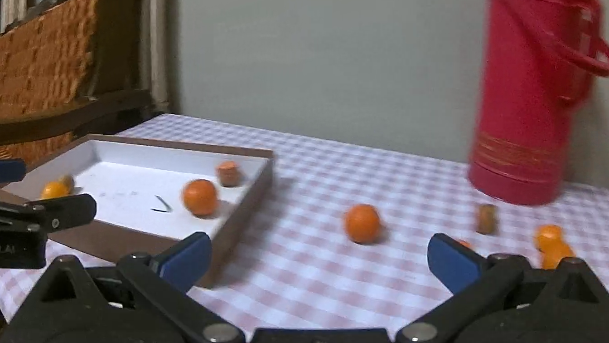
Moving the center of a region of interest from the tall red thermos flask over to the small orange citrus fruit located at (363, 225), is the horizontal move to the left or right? Left.
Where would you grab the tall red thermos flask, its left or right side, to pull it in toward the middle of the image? Left.
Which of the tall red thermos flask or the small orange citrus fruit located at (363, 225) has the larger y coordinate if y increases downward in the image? The small orange citrus fruit.
